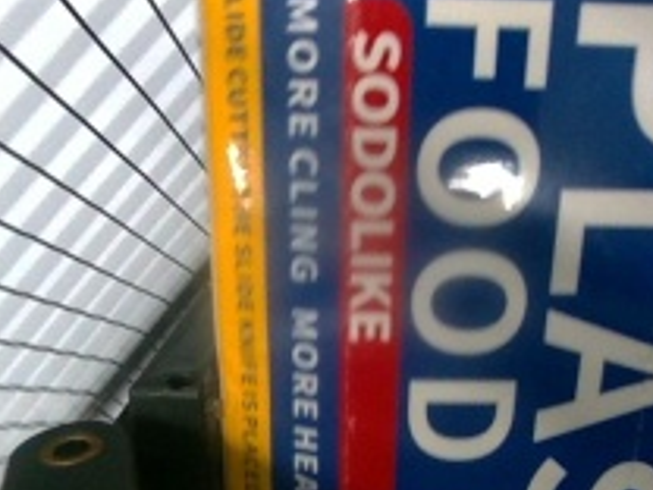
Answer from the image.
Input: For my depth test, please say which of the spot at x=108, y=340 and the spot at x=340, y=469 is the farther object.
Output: the spot at x=108, y=340
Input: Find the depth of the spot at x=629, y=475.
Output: about 0.054 metres
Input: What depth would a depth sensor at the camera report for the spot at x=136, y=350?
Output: about 0.230 metres
